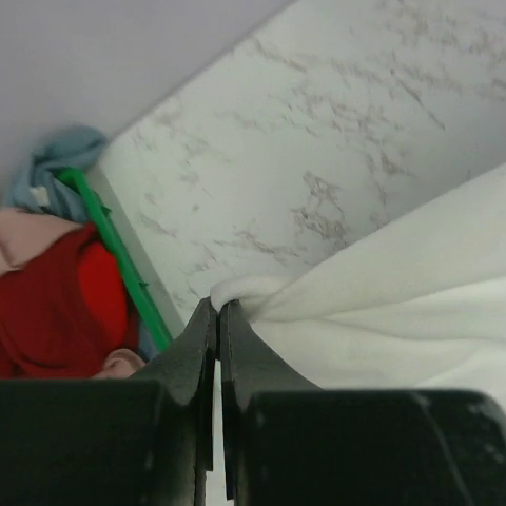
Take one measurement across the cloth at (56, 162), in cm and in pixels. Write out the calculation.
True size ≈ 11.9 cm
Endpoints: (44, 213), (64, 130)
Apparent size = √((64 − 44)² + (213 − 130)²) = 85 px
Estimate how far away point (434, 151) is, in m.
0.466
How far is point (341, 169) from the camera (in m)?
0.497
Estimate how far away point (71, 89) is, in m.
0.511
